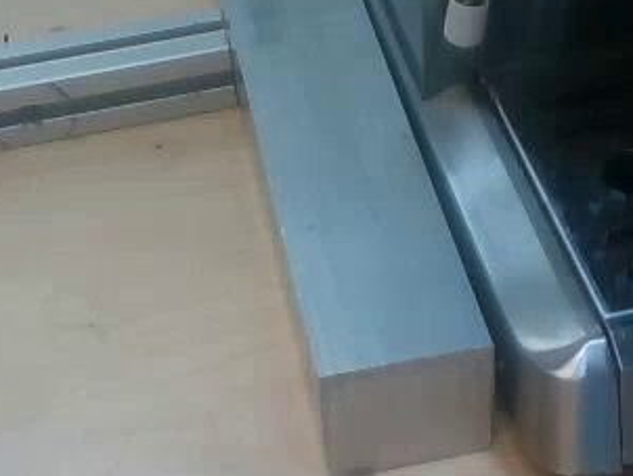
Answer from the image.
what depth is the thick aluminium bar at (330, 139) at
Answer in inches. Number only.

16.7

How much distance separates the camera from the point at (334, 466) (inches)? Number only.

15.0

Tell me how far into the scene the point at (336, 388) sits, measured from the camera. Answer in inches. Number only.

14.0

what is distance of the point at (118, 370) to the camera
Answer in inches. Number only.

16.6

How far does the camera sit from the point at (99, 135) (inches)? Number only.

19.9

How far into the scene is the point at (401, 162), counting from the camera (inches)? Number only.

16.2

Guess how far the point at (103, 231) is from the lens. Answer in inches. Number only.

18.4

